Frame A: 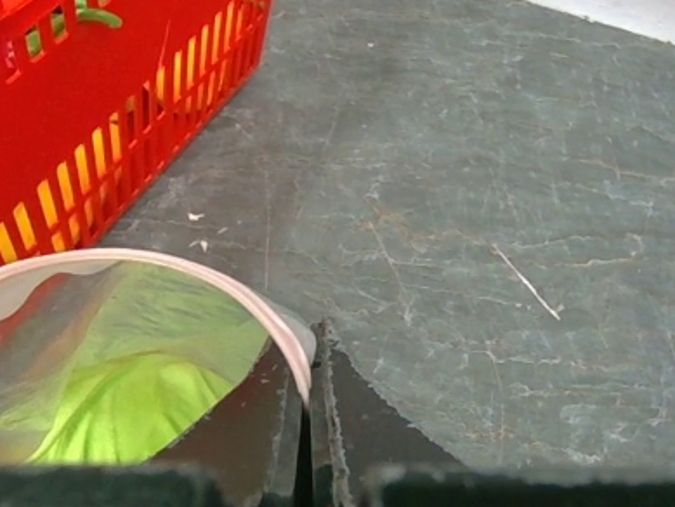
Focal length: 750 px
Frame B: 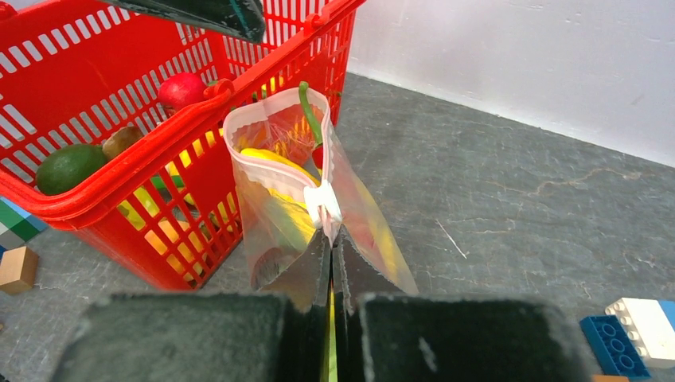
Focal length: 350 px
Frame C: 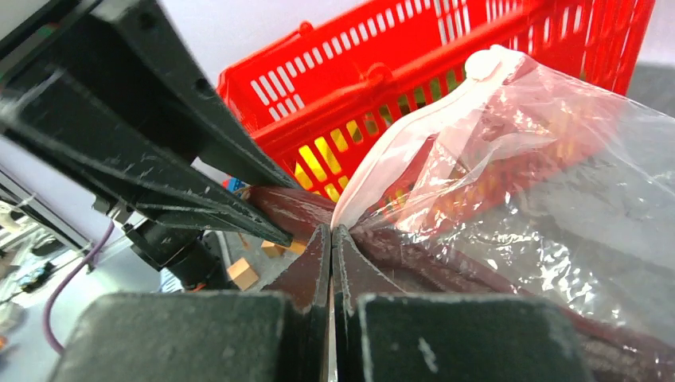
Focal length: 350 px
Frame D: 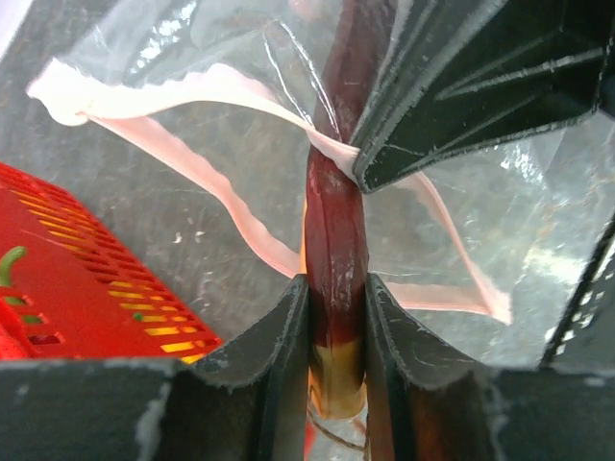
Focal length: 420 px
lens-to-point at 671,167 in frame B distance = 22 in
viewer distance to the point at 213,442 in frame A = 3 in
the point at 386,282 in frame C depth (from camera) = 3 in
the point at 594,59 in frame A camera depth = 26 in
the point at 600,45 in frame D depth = 4 in
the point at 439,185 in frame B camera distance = 21 in
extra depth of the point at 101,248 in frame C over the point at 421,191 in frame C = 24 in
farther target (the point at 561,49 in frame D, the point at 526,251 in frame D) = the point at 526,251 in frame D
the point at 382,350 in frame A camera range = 19 in
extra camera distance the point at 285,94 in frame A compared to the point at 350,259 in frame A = 3 in
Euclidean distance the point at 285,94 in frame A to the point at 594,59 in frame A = 11 in
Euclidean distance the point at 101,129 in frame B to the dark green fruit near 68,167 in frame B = 4 in
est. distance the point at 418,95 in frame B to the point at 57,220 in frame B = 25 in
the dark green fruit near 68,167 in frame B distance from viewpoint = 17 in
